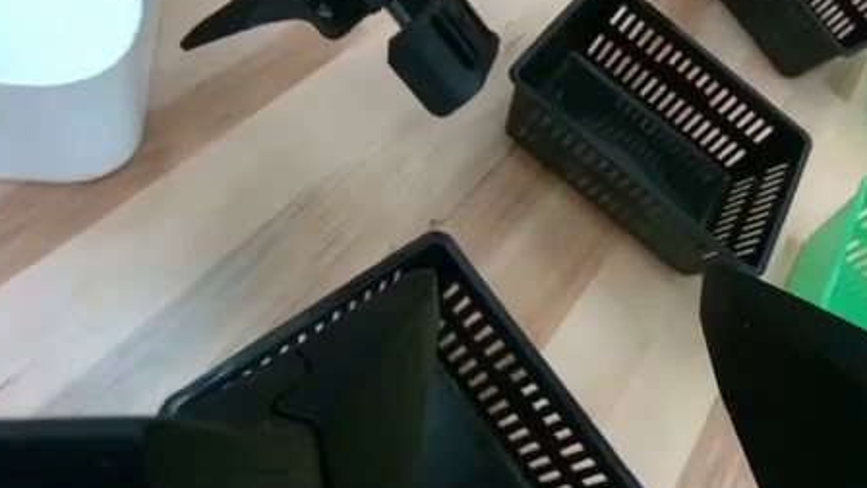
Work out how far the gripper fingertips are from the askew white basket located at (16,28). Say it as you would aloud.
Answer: Twenty-nine centimetres.
